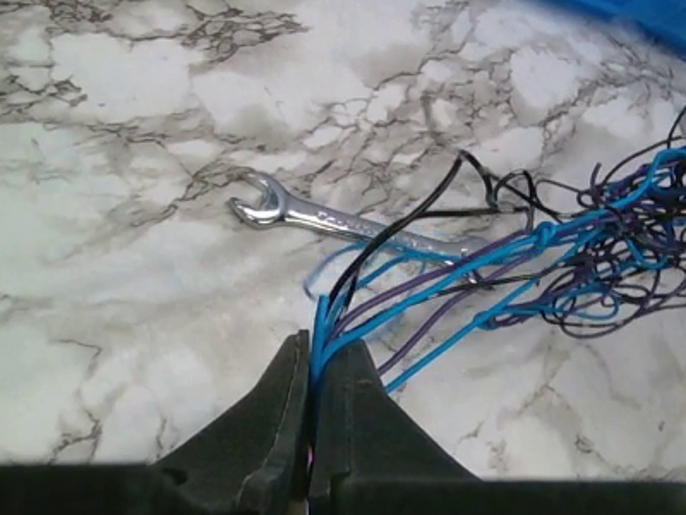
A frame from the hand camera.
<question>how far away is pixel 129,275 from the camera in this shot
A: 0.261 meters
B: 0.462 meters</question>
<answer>A: 0.261 meters</answer>
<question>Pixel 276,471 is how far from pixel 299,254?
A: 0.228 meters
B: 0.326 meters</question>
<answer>A: 0.228 meters</answer>
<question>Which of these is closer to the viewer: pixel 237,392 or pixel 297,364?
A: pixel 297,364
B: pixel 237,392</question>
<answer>A: pixel 297,364</answer>
